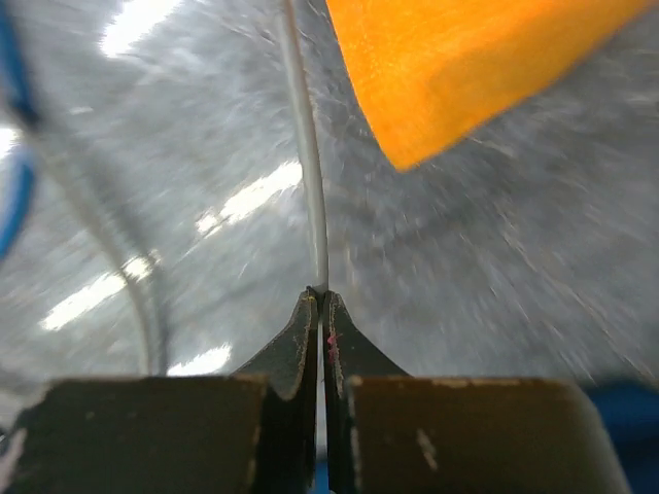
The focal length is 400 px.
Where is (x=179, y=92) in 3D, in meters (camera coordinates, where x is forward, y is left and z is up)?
(0.152, 0.056, 0.059)

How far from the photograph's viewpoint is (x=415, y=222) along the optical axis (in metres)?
0.17

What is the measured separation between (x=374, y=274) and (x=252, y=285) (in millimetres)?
57

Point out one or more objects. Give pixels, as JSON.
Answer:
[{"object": "thin pale cable", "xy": [307, 175]}]

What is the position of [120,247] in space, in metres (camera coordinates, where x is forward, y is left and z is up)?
(0.187, 0.096, 0.000)

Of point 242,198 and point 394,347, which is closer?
point 242,198

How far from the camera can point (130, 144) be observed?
0.16 m

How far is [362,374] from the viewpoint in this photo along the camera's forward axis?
7.8 centimetres

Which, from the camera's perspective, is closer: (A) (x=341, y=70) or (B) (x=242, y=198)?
(A) (x=341, y=70)

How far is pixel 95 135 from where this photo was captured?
0.16 m

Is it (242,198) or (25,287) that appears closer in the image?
(242,198)

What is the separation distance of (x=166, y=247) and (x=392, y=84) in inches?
4.77

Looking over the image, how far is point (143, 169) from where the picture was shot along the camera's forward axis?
0.17m

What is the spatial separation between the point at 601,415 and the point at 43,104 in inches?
11.10

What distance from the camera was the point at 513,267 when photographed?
175 mm

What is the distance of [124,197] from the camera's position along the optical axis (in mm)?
175

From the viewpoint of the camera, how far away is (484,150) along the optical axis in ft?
0.50

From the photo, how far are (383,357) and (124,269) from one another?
15.1 cm
